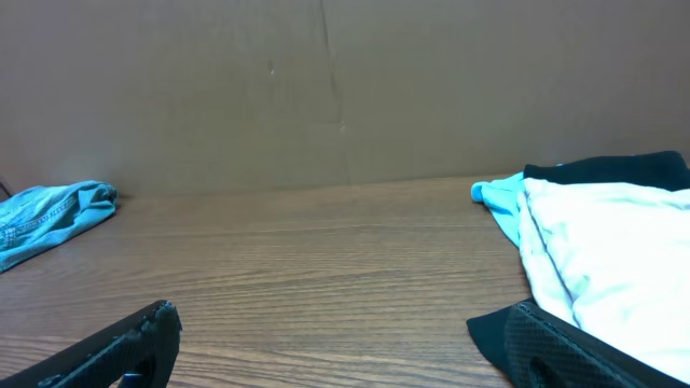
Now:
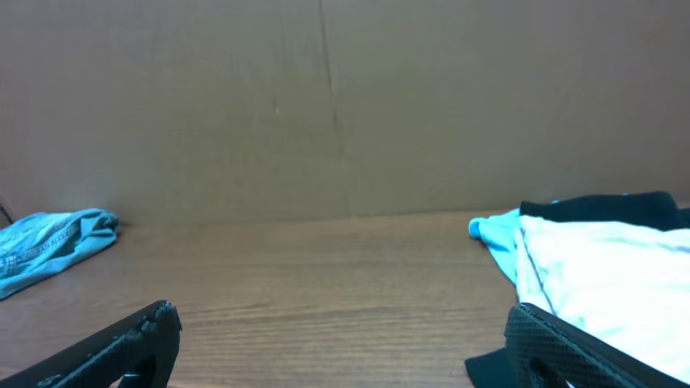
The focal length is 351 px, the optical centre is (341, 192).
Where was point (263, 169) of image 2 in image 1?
[261, 137]
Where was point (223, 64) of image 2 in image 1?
[215, 25]
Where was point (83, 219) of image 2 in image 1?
[81, 191]
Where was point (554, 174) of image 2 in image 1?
[560, 136]
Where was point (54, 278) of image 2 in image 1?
[55, 249]
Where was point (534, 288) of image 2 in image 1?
[537, 249]
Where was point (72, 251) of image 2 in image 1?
[72, 223]
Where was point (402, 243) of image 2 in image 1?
[403, 208]
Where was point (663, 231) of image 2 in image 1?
[671, 191]
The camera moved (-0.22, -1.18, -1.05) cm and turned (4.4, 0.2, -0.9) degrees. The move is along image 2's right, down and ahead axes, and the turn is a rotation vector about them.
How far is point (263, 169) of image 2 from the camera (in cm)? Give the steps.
Same point in image 1: (261, 137)
Lens distortion: small
Corrected for the turn = (261, 137) rotated by (-4.4, -0.2, 0.9) degrees = (261, 163)
Disparity in y = 163 - 169 = -6 px, too small to triangulate
Depth ~ 65.1 cm
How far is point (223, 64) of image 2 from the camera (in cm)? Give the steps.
Same point in image 1: (215, 25)
Lens distortion: small
Corrected for the turn = (215, 25) rotated by (-4.4, -0.2, 0.9) degrees = (220, 55)
Disparity in y = 55 - 64 = -9 px, too small to triangulate
Depth ~ 57.7 cm
